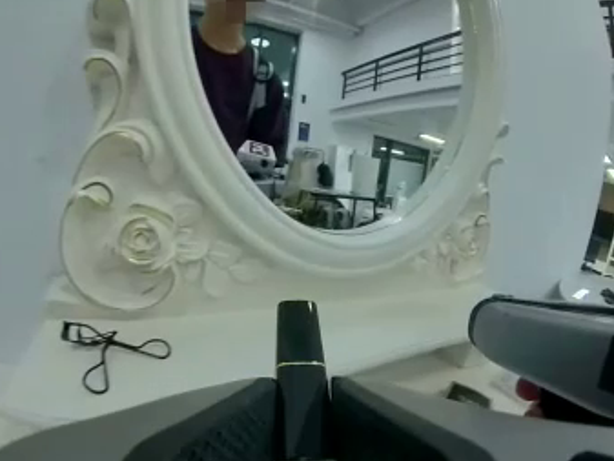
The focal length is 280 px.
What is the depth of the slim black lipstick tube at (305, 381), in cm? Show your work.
Actual span: about 2.0 cm
Edges: (277, 382), (328, 381)
Span in the image = sqrt((328 - 277)^2 + (382 - 381)^2) = 51 px
Distance from the camera = focal length * actual span / span in the image = 280 * 2.0 / 51 = 11.0 cm
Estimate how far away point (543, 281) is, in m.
0.823
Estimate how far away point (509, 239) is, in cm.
55.8
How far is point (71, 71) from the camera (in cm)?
20.0
